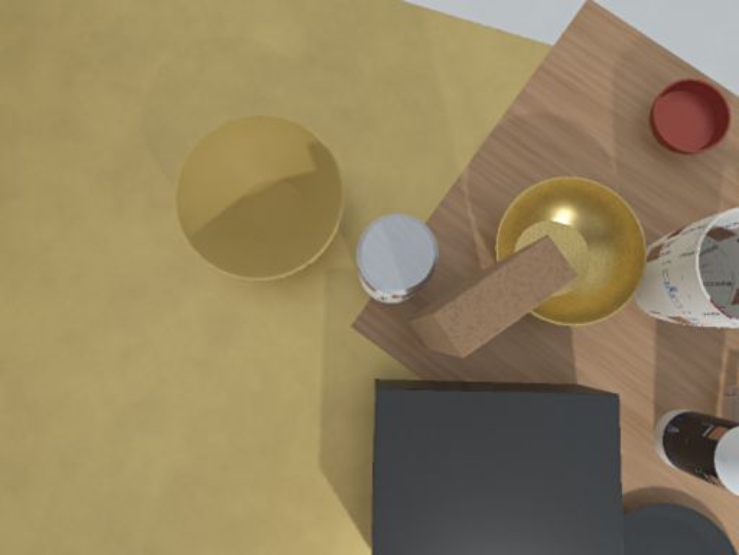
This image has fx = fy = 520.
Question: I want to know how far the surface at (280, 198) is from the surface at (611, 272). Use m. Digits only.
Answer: 0.343

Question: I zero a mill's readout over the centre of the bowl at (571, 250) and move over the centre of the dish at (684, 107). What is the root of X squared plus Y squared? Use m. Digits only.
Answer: 0.206

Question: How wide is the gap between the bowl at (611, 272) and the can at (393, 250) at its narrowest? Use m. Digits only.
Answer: 0.063

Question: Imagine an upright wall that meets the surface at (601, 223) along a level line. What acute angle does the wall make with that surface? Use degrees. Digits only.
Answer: 40

